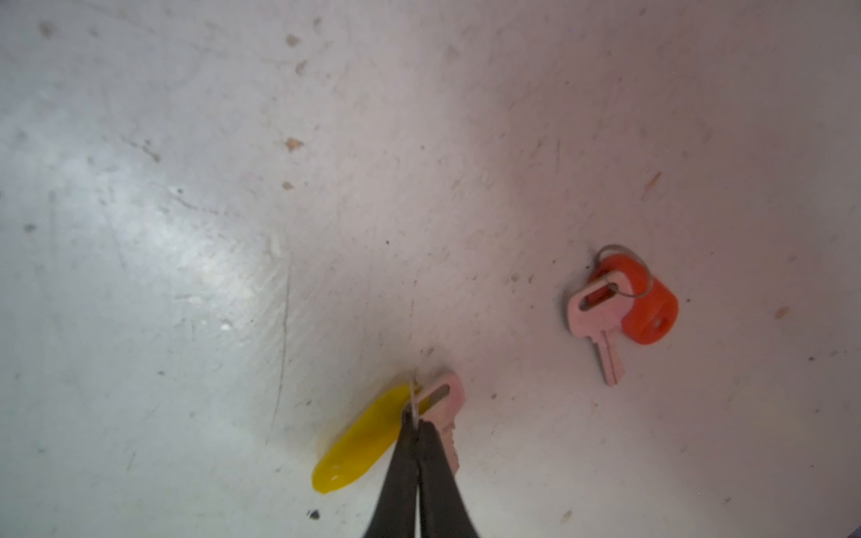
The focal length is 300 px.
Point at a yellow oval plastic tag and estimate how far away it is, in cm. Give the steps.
Location: (361, 440)
Edge pixels: (318, 492), (409, 394)
Size in the image = sqrt((409 - 318)^2 + (492 - 394)^2) = 134 px
True size ≈ 4.5 cm
Distance = focal length * true size / size in the image = 300 * 4.5 / 134 = 10.1 cm
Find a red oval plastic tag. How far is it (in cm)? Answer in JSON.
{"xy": [650, 311], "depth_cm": 11.6}
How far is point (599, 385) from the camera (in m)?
0.127
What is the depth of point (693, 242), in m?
0.114
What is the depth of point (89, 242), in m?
0.071
